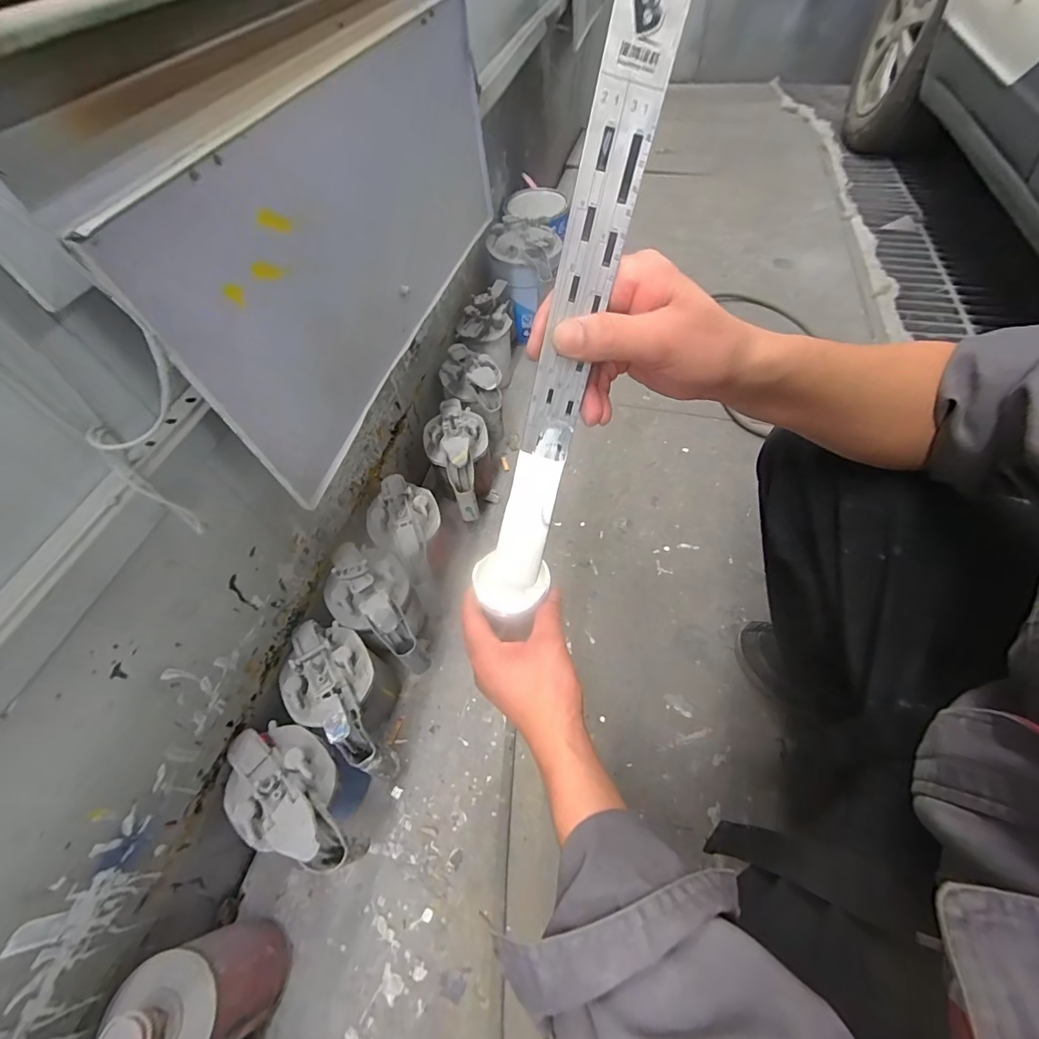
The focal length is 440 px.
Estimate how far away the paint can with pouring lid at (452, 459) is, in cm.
78.2
